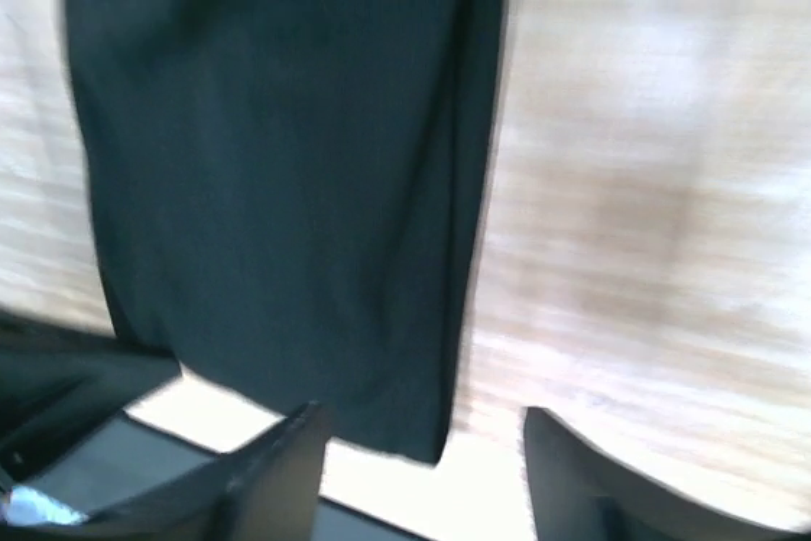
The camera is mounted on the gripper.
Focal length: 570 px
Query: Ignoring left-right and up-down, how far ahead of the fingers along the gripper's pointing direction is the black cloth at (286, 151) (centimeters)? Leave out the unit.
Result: 9.9
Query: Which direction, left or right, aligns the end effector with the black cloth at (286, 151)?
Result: left
